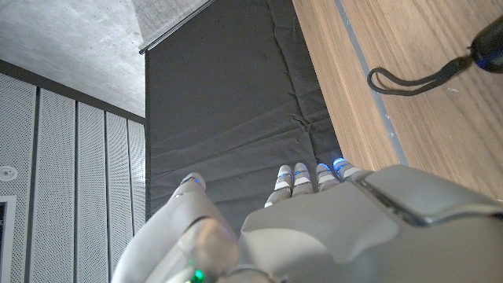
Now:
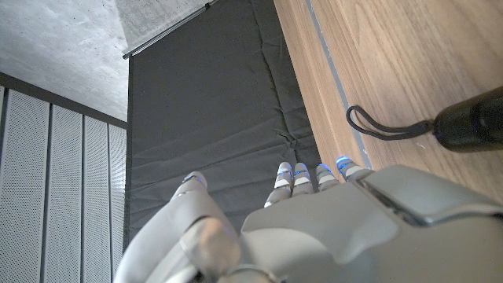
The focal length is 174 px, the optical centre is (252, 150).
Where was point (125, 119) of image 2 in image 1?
[142, 115]
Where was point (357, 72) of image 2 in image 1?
[380, 30]
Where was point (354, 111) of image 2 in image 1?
[375, 73]
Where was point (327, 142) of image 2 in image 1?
[344, 119]
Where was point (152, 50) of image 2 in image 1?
[166, 44]
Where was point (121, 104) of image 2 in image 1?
[138, 99]
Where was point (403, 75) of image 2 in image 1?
[433, 16]
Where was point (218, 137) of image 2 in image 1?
[232, 125]
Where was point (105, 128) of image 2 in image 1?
[125, 124]
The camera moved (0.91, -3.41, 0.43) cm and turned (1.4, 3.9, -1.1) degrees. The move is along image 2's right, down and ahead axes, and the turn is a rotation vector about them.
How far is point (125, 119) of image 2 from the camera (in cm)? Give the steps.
In image 1: (142, 115)
Lens distortion: small
Without the rotation = (142, 115) rotated by (-1.4, -3.9, 1.1) degrees = (126, 116)
Parallax in y = 116 - 119 = -3 px, too small to triangulate
Estimated depth ≈ 170.9 cm
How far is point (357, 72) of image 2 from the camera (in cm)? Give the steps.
In image 1: (380, 30)
Lens distortion: small, but non-square pixels can throw off triangulation
Estimated depth ≈ 21.2 cm
